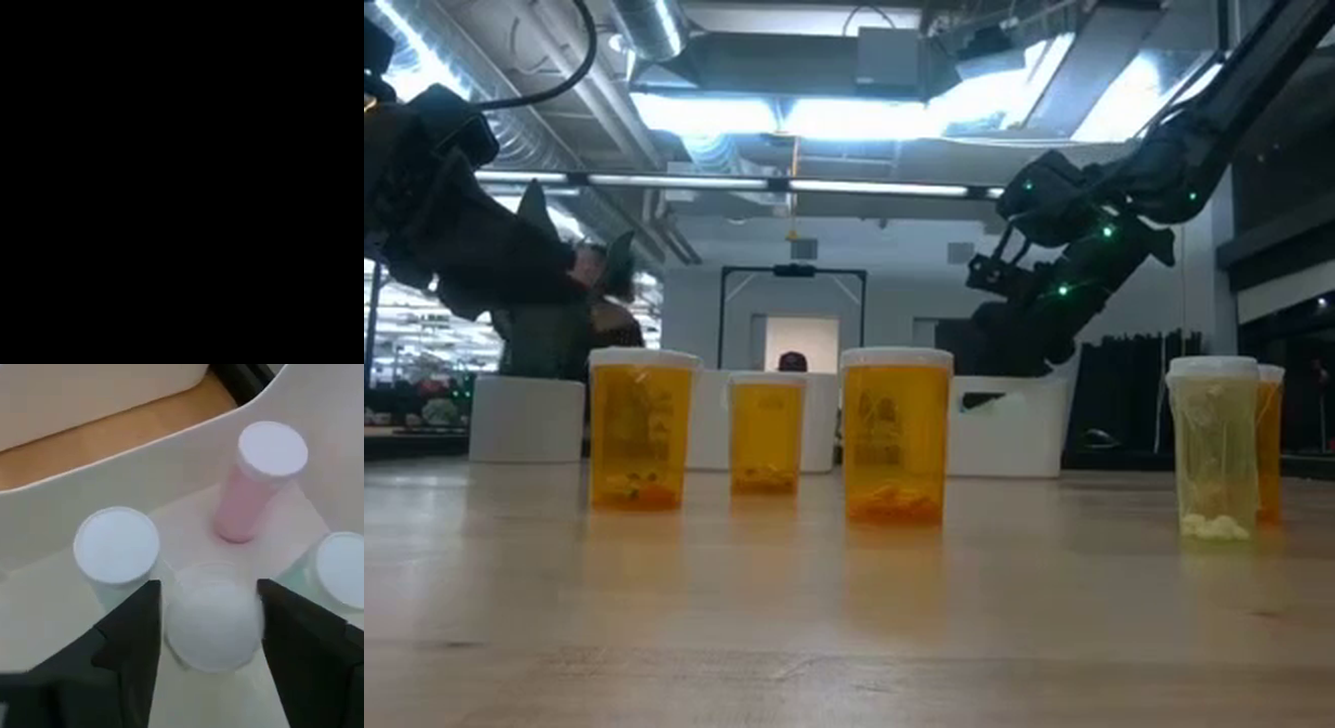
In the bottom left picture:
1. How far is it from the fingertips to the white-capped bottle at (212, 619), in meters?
0.015
